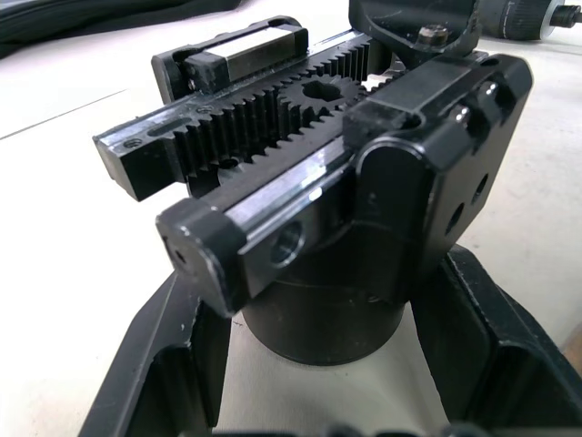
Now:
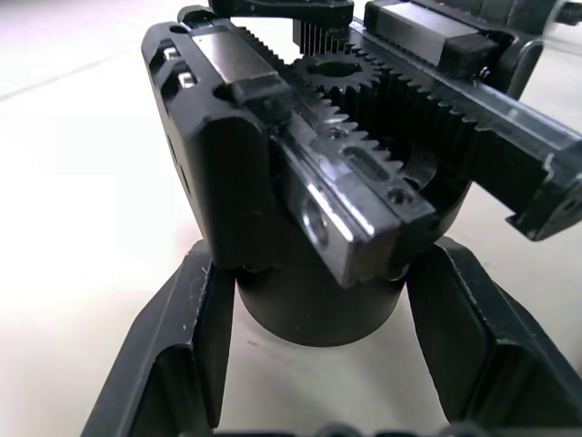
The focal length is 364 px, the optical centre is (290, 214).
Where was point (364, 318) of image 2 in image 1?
on the gripper
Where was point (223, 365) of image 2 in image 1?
on the gripper
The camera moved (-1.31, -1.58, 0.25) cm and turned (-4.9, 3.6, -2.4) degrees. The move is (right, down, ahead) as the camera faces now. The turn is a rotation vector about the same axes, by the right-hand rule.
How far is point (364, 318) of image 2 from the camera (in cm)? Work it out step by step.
Match in image 1: it moves with the camera, so can't triangulate
Estimated depth ≈ 9.0 cm
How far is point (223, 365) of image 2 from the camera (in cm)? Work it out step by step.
Match in image 1: it moves with the camera, so can't triangulate
Estimated depth ≈ 7.5 cm
